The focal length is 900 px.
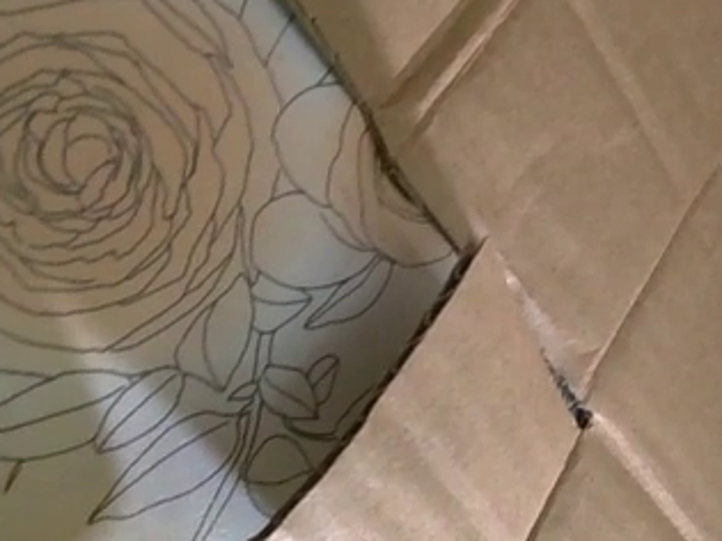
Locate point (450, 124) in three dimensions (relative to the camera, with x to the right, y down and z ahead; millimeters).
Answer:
(12, -19, 114)

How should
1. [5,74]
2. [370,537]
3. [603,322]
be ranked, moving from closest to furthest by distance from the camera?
1. [5,74]
2. [370,537]
3. [603,322]

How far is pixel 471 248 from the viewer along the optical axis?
0.12 metres

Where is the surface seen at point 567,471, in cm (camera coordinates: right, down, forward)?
(3.2, 3.1, 13.7)

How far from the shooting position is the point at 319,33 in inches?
4.00

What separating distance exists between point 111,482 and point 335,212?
0.04 metres

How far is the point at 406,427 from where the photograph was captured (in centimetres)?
11.6

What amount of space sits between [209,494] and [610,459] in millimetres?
72

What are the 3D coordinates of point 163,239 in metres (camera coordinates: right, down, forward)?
(-0.020, -0.003, 0.094)

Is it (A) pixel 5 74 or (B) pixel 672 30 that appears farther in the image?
(B) pixel 672 30

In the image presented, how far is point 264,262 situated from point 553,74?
0.05 m

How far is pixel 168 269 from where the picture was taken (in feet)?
0.31

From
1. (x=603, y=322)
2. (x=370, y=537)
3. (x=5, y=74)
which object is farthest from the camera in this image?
(x=603, y=322)

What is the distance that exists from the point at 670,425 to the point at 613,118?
5.6 centimetres

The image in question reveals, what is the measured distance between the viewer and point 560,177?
0.13 meters

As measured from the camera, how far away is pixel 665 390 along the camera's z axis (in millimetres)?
150

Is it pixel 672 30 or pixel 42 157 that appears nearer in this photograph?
pixel 42 157

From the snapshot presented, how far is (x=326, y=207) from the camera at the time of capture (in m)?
0.10

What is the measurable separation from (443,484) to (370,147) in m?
0.05

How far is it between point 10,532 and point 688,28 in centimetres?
12.1

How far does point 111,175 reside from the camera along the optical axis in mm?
90

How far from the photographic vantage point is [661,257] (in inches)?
5.70

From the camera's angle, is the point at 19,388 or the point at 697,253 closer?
the point at 19,388
